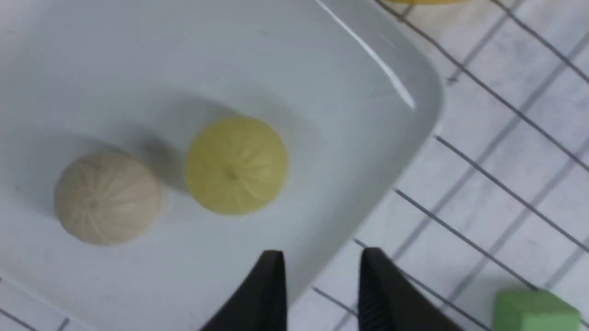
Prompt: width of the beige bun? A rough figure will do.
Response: about 51mm

